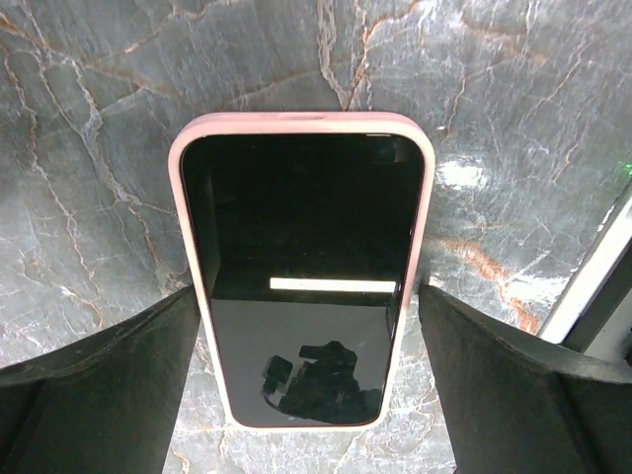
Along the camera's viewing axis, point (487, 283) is 0.149 m out.
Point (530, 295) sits 0.153 m from the camera.
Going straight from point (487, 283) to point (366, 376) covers 0.064 m.
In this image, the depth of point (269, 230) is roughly 0.121 m.
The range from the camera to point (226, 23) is 0.098 m.
